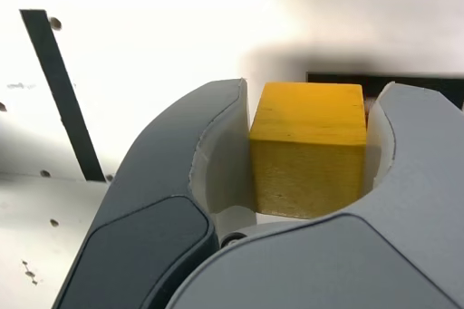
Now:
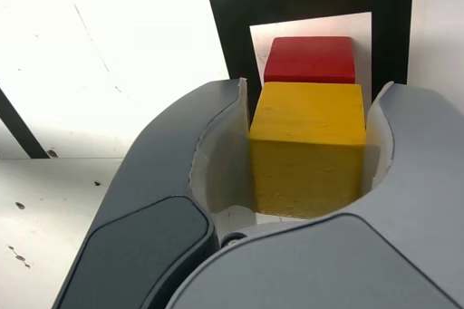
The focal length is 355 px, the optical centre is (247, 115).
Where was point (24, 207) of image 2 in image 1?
[57, 224]
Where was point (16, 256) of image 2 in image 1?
[26, 272]
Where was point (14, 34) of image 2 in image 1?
[115, 72]
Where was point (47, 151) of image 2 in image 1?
[106, 175]
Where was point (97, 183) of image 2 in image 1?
hidden
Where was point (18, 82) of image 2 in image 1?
[101, 111]
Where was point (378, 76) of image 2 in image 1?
hidden
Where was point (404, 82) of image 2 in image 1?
hidden
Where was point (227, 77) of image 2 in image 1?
hidden
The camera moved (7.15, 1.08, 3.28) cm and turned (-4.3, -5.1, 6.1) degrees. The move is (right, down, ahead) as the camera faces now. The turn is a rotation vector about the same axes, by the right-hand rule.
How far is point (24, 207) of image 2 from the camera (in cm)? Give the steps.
Same point in image 1: (57, 224)
Lens distortion: small
Without the rotation = (57, 224) rotated by (4.3, 5.1, -6.1) degrees = (110, 208)
Shift in x = 110 - 24 = 86 px
Pixels from centre = 110 - 247 = -137 px
Depth = (focal length * move right - pixels from centre * move ahead) / shift = (355 * 7.15 - (-137) * 3.28) / 86 = (2538.25 - (-449.36)) / 86 = 2987.61 / 86 = 34.7 cm
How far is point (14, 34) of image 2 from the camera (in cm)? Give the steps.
Same point in image 1: (115, 72)
Lens distortion: small
Without the rotation = (115, 72) rotated by (4.3, 5.1, -6.1) degrees = (144, 59)
Shift in x = 144 - 14 = 130 px
Pixels from centre = 144 - 247 = -103 px
Depth = (focal length * move right - pixels from centre * move ahead) / shift = (355 * 7.15 - (-103) * 3.28) / 130 = (2538.25 - (-337.84)) / 130 = 2876.09 / 130 = 22.1 cm
